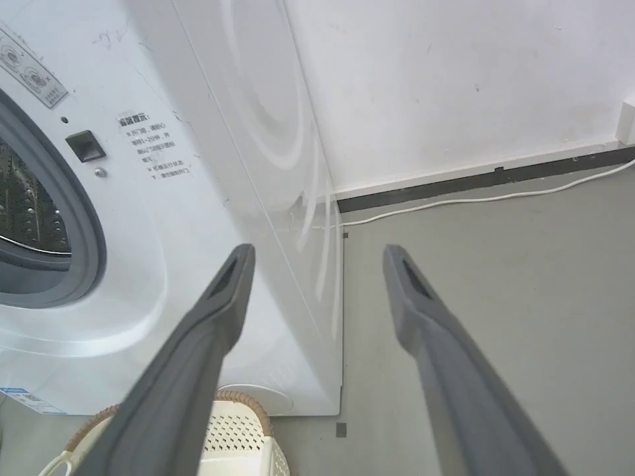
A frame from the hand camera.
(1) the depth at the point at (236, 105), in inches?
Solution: The point at (236, 105) sits about 10.9 inches away.
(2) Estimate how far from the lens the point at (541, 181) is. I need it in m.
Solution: I'd say 0.764 metres.
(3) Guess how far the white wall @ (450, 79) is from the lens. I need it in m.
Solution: Somewhere near 0.659 metres.
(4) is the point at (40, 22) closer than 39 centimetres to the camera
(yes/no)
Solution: yes
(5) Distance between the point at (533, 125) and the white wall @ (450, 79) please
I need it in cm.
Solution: The distance is about 22.2 centimetres.
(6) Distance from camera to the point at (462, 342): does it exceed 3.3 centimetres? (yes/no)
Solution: yes
